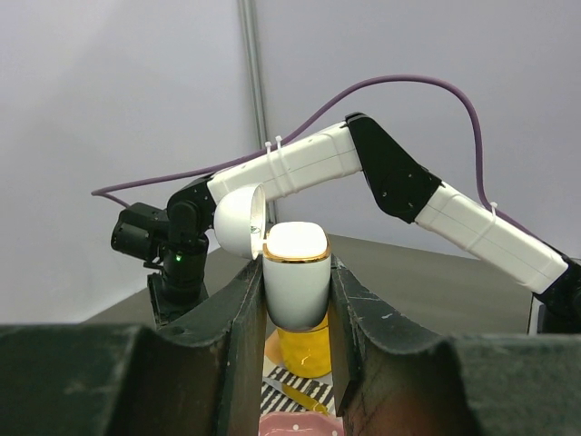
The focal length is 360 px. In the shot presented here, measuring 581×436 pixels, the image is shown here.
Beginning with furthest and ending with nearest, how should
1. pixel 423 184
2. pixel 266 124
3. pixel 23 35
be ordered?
pixel 266 124 > pixel 23 35 > pixel 423 184

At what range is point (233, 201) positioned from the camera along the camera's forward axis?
0.134m

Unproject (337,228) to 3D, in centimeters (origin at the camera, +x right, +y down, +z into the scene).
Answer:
(12.2, 2.9, 102.7)

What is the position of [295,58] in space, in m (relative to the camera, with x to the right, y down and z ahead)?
(0.001, -0.419, 0.927)

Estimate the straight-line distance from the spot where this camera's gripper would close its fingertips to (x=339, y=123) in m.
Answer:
0.285

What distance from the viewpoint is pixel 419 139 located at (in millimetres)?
816

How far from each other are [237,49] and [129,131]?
398 mm

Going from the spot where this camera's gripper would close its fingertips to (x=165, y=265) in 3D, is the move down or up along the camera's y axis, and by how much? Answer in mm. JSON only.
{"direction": "down", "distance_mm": 44}

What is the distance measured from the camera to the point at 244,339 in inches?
3.17

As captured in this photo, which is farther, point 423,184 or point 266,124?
point 266,124

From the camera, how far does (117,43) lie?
700mm

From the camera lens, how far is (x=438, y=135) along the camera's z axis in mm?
789

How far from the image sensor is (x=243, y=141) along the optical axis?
1025mm

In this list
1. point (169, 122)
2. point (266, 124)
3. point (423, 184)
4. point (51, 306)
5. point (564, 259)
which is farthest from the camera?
point (266, 124)

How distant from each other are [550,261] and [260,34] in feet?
2.868

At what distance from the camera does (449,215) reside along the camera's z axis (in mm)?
406

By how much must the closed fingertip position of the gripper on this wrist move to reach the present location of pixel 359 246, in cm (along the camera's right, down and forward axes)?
(15.8, 5.1, 73.6)

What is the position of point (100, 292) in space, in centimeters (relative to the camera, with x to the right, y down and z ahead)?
(-40.8, 15.4, 73.6)

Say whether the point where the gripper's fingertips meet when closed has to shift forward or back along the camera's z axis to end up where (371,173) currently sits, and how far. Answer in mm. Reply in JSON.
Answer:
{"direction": "forward", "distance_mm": 240}

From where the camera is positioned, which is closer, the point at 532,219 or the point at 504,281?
the point at 504,281

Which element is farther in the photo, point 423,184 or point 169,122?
point 169,122

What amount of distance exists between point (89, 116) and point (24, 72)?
11.6 cm

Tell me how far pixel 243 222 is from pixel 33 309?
0.706m

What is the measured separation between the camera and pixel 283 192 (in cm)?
42.3

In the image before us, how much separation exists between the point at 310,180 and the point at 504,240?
238 mm

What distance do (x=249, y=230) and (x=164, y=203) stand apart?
0.769 metres

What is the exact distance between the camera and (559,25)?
2.004 feet
